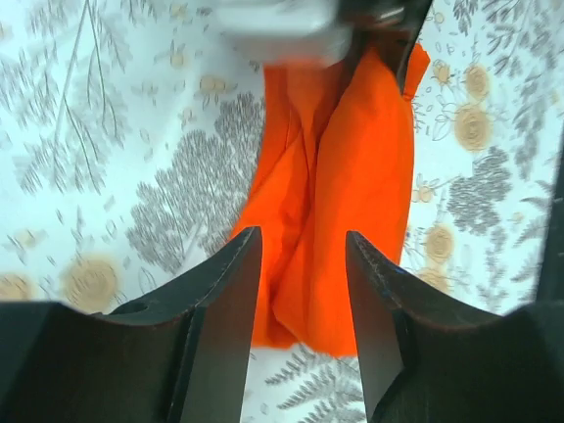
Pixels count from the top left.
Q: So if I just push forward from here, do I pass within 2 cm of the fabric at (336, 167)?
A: No.
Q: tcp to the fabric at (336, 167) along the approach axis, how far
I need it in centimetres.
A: ~7.7 cm.
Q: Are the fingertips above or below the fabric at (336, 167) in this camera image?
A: Below.
